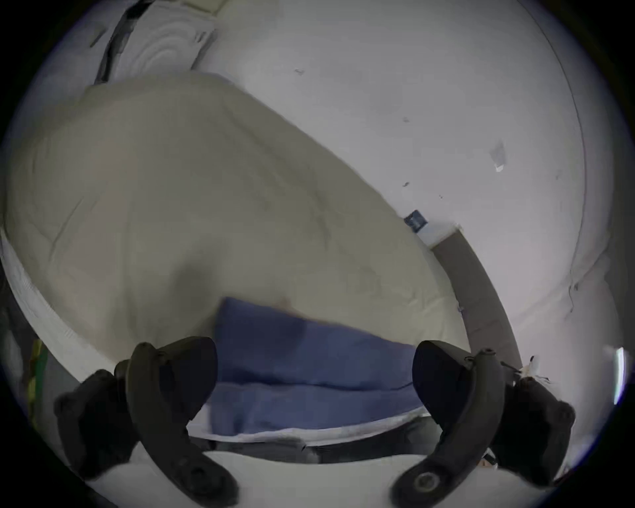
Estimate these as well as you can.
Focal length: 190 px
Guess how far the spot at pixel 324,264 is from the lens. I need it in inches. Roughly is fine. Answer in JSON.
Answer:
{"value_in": 14}
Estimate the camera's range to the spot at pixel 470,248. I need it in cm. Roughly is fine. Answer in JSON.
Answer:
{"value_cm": 116}
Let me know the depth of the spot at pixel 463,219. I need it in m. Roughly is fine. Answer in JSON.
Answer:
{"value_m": 1.24}
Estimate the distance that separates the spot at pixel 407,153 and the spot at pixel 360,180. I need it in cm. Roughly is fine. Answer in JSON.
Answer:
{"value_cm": 37}
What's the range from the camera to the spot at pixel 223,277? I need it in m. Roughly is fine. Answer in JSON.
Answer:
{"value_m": 0.21}
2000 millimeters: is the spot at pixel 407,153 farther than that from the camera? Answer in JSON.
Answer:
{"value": false}
